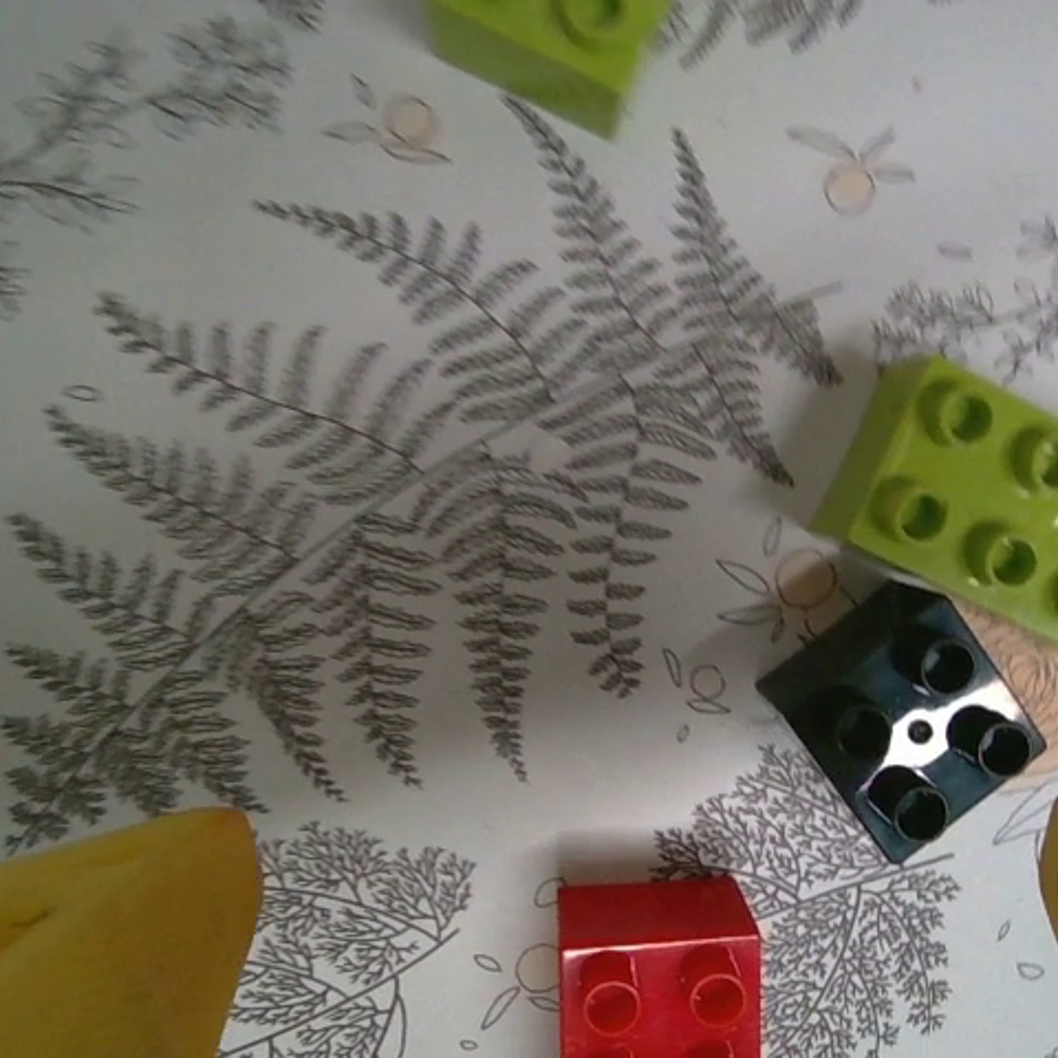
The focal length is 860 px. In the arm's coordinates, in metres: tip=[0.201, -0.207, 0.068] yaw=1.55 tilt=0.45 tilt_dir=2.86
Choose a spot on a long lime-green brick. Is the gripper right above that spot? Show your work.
Long lime-green brick: pixel (1043, 530)
Where the gripper would land: (608, 725)
Error right in the image ≈ 0.066 m
Error up in the image ≈ 0.032 m
Image right, in the arm's axes = (cos(yaw), sin(yaw)) = (cos(1.55), sin(1.55)) = (0.021, 1.000)
Image up, in the arm's axes = (-sin(yaw), cos(yaw)) = (-1.000, 0.021)
Move = error right × image right + error up × image up = 0.066 × (0.021, 1.000) + 0.032 × (-1.000, 0.021) = (-0.031, 0.067) m
New position = tip + move = (0.201, -0.207) + (-0.031, 0.067) = (0.170, -0.140) m
Length of the move = √((-0.031)² + 0.067²) = 0.074 m
Lined up (within 0.02 m)? 0.074 ≥ 0.02, so no
